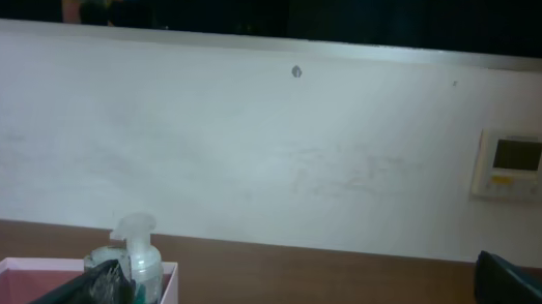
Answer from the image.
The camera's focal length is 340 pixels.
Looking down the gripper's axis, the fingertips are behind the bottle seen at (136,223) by 7.9 in.
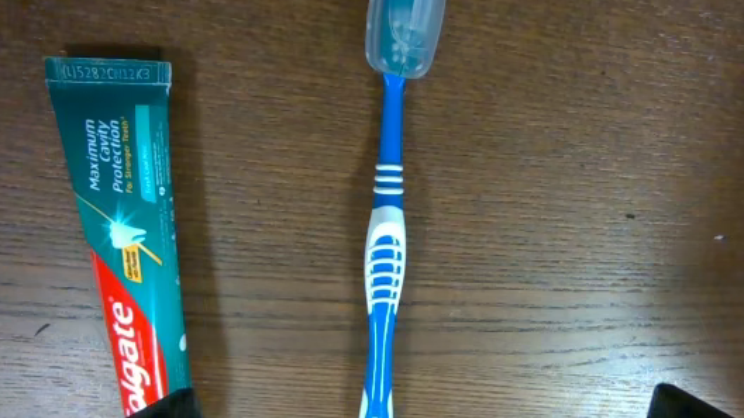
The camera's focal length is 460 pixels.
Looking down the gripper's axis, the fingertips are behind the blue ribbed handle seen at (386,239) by 2.3 in.
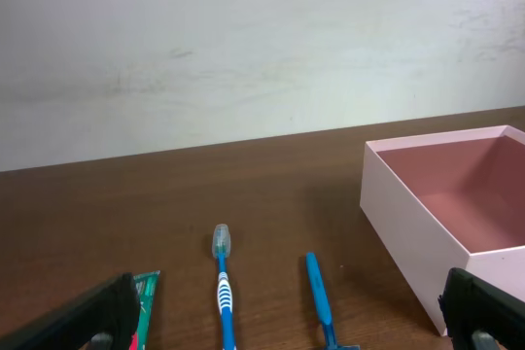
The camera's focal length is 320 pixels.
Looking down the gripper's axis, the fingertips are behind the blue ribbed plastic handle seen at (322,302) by 5.2 in.
